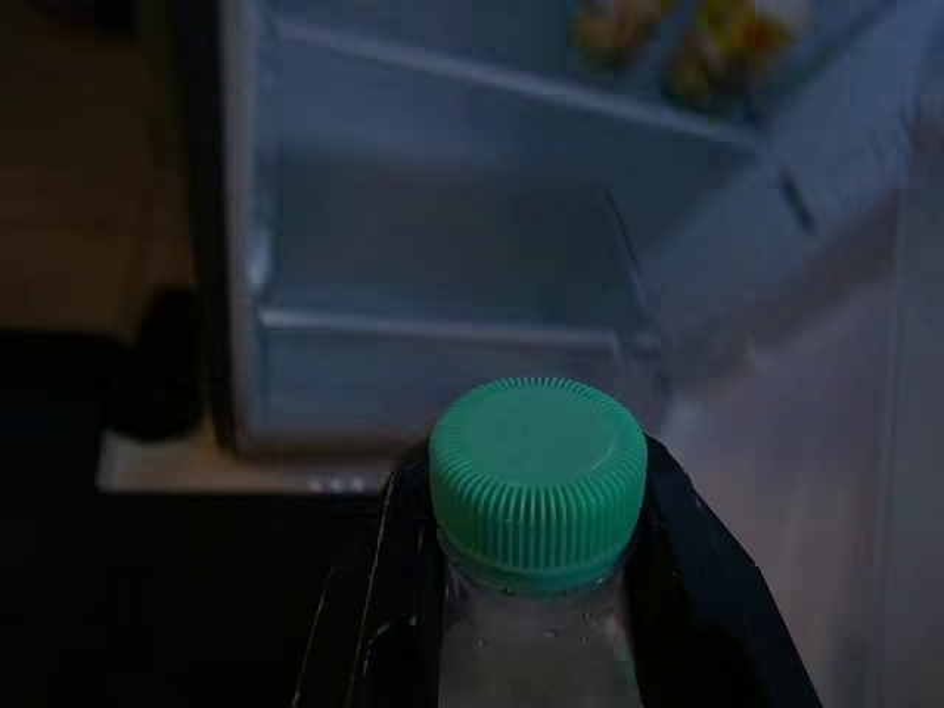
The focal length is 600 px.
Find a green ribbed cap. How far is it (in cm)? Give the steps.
Pixel: (536, 457)
Edges: (431, 485), (643, 485)
Apparent span = 643 - 431 = 212 px
Actual span ~ 2.6 cm
Depth = focal length * actual span / apparent span = 600 * 2.6 / 212 = 7.4 cm
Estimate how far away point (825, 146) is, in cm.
44.0
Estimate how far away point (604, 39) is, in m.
0.468
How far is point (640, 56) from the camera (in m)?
0.480
